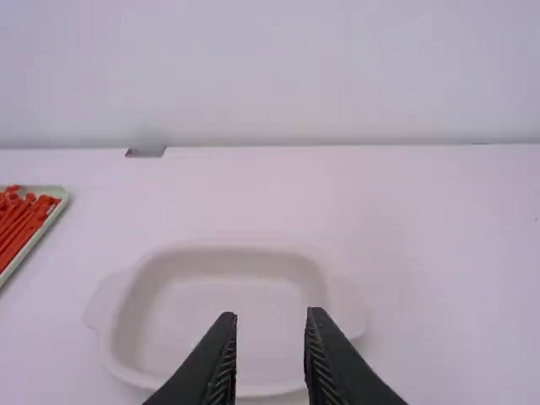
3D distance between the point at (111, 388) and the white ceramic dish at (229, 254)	6in
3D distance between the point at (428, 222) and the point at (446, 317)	5in
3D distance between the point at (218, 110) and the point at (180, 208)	8in
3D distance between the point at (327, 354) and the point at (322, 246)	13in
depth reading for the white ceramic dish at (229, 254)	13in
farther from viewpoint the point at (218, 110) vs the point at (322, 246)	the point at (218, 110)
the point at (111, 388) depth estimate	11in
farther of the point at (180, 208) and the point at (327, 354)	the point at (180, 208)
